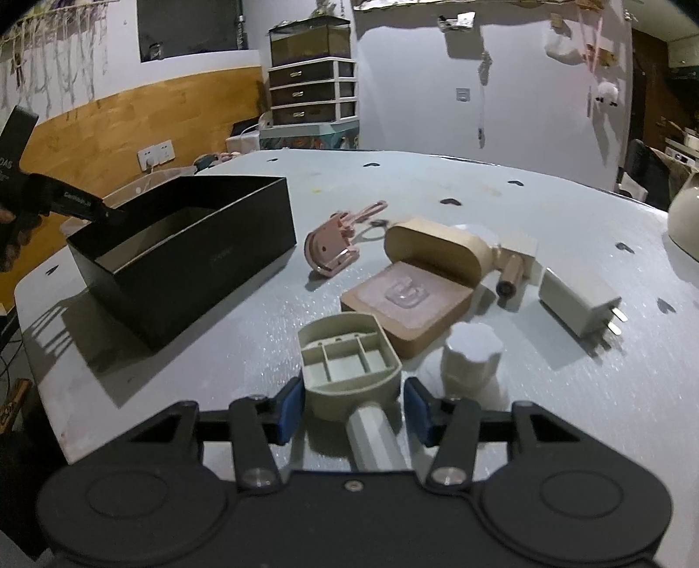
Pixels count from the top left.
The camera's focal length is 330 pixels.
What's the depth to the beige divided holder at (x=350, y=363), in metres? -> The depth is 0.171 m.
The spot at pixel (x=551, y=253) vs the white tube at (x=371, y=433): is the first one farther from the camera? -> yep
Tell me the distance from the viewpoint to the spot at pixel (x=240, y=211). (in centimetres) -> Around 23.7 cm.
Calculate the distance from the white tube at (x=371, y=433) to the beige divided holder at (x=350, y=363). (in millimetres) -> Straight line: 47 mm.
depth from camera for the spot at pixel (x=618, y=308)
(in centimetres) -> Roughly 20.8 cm from the viewpoint.
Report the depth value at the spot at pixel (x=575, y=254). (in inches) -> I'd estimate 11.0 in.
